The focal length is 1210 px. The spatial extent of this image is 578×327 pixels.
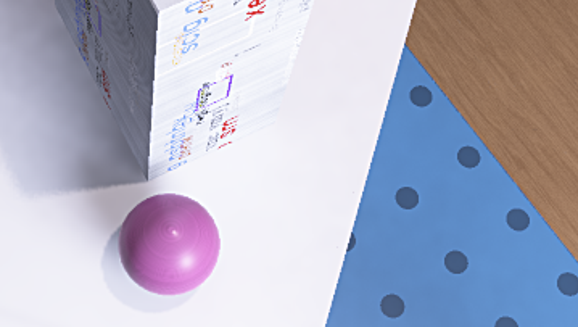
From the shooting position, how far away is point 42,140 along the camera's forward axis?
0.53m

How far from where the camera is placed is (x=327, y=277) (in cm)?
52.8

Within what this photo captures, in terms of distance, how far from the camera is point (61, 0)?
0.53m

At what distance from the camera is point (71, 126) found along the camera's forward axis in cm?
53.6

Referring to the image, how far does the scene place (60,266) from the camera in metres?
0.51

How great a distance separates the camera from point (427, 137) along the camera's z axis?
835 mm
